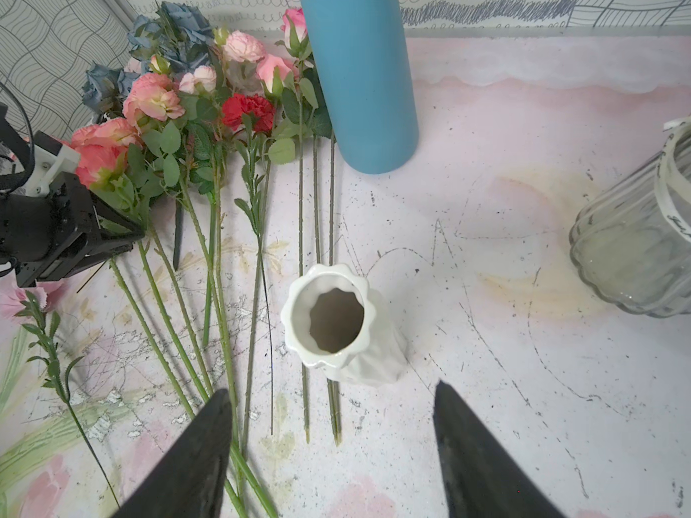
Input: If paint floods the photo upward from the bottom, does the white vase at 321,313 stay clear of it longer than the red carnation?
[A] yes [B] no
Output: B
Input: If both were identical tools, which would look smaller to this wrist camera, the red carnation or the blue vase at 351,5?
[A] the blue vase [B] the red carnation
Output: B
Input: Treating the picture as a map oriented with south at the top, which is further south: the white vase at 321,313 or the red carnation?
[A] the white vase [B] the red carnation
Output: B
Input: With pixel x growing to the right, is the gripper's x-coordinate larger or smaller than the red carnation's in the camera image?
[A] larger [B] smaller
Output: A
